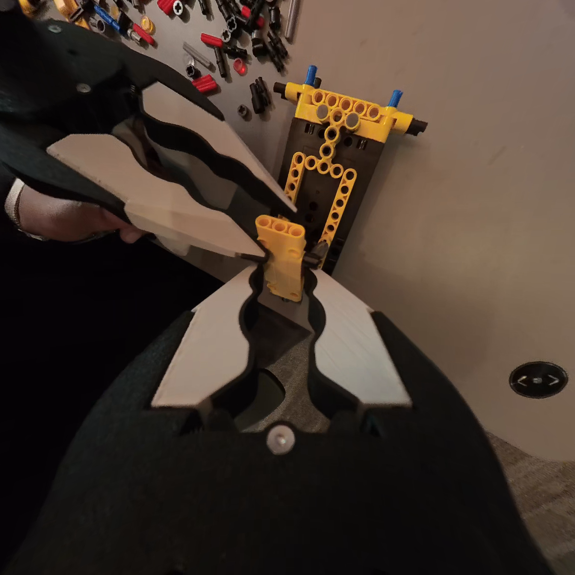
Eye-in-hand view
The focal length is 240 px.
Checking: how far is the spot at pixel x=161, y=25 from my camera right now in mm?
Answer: 171 mm
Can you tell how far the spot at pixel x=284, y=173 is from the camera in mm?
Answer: 158 mm
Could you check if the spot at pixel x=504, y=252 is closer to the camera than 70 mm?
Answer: No
